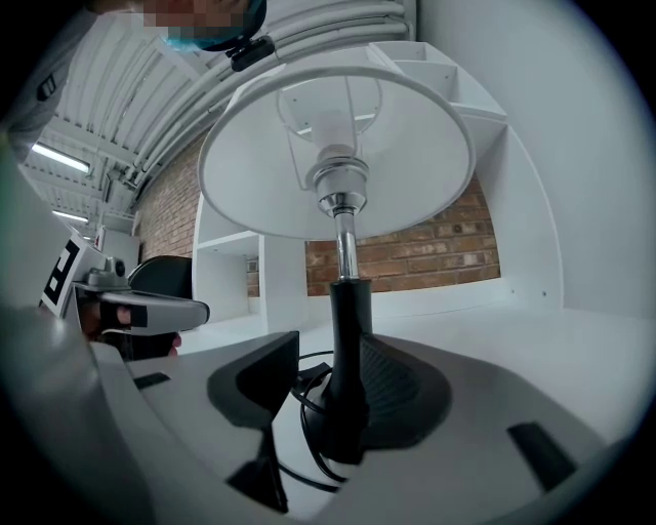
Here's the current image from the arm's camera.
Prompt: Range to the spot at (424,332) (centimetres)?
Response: About 37.0 centimetres

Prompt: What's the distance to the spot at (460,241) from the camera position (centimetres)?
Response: About 46.6 centimetres

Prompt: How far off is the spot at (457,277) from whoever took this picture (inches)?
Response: About 18.0 inches

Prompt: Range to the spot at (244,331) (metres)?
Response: About 0.358 metres

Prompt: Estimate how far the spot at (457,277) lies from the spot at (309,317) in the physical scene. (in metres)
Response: About 0.545 metres

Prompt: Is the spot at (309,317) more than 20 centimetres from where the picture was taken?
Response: Yes

